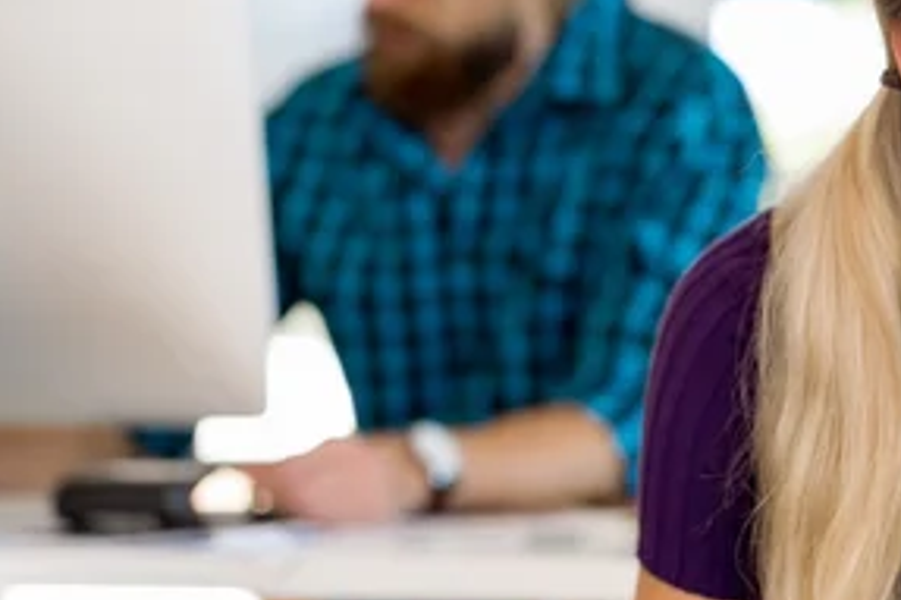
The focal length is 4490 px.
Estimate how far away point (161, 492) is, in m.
2.659
